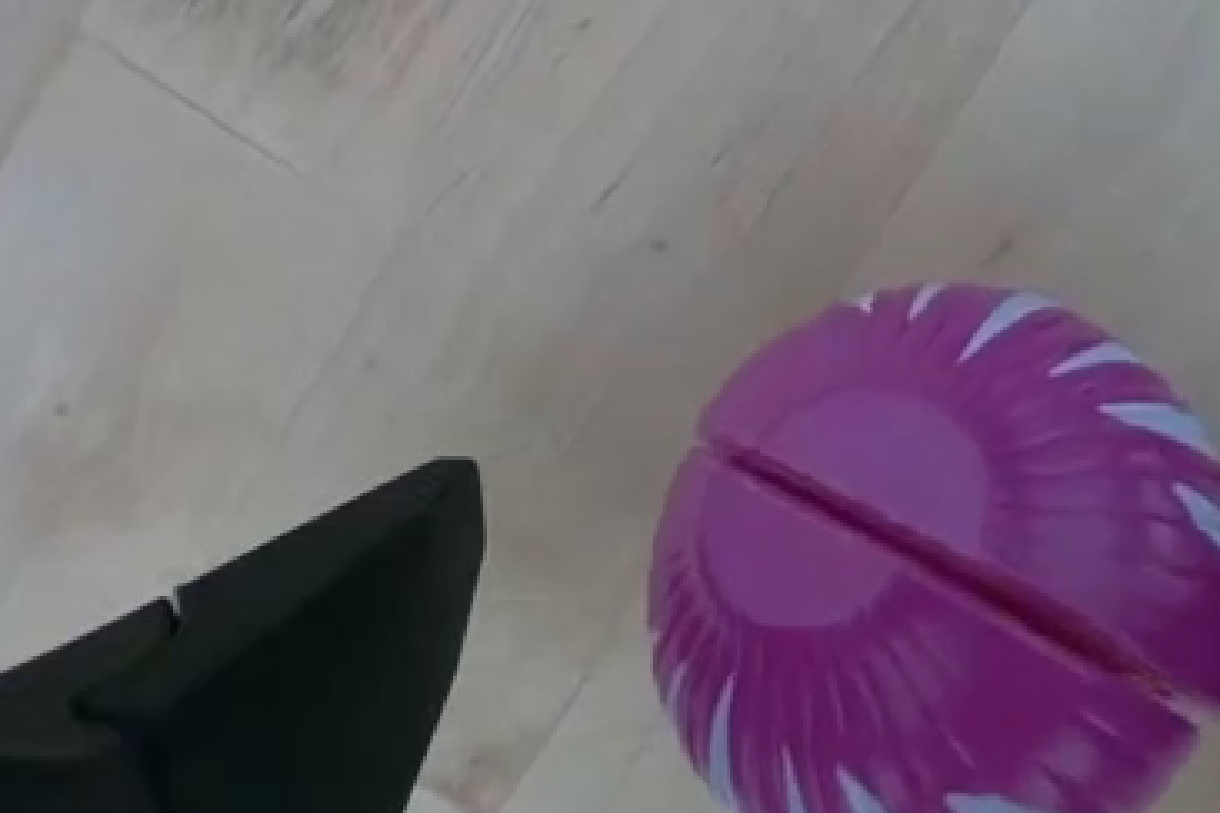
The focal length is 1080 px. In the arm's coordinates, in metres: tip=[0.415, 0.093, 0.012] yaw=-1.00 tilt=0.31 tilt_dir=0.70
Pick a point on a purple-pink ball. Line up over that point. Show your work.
Purple-pink ball: pixel (948, 581)
Where the gripper would land: (868, 515)
Offset right in the picture ~ 0.006 m
Offset up in the picture ~ 0.000 m
Picture right, in the arm's axes = (cos(yaw), sin(yaw)) = (cos(-1.00), sin(-1.00)) = (0.540, -0.841)
Picture up, in the arm's axes = (-sin(yaw), cos(yaw)) = (0.841, 0.540)
Move = offset right * picture right + offset up * picture up = 0.006 * (0.540, -0.841) + 0.000 * (0.841, 0.540) = (0.003, -0.005) m
Target = tip + move = (0.415, 0.093) + (0.003, -0.005) = (0.418, 0.088) m
Length of the move = sqrt(0.003**2 + (-0.005)**2) = 0.006 m
Lined up before the move (within 0.02 m)? 0.006 < 0.02, so yes
